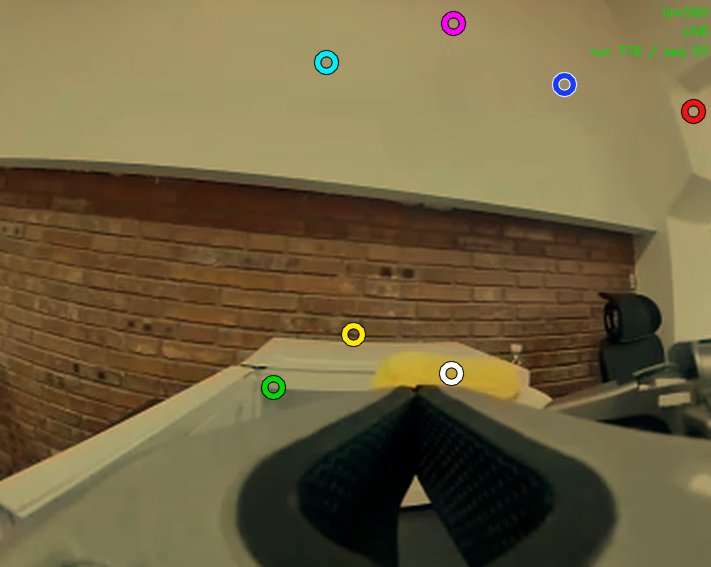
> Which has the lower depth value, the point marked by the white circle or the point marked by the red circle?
point marked by the white circle
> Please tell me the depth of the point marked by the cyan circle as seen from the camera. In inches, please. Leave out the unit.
33.9
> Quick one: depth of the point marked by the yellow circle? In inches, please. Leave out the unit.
38.0
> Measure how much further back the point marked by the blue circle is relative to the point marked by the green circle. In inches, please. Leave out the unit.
17.4
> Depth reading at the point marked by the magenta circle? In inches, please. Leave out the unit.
35.4
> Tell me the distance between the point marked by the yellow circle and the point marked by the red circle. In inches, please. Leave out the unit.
69.7
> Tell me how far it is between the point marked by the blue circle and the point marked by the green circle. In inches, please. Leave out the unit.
56.4
